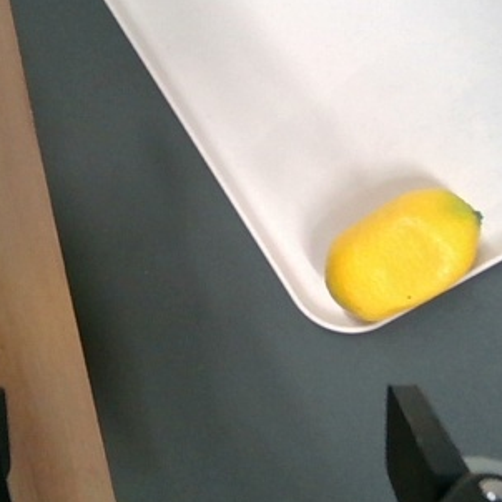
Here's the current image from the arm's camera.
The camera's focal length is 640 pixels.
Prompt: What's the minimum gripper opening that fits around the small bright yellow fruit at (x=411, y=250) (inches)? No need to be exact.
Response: 2 in

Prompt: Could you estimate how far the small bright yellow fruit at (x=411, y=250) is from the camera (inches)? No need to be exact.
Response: 12 in

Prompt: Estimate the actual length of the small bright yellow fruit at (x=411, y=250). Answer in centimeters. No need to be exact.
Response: 8 cm

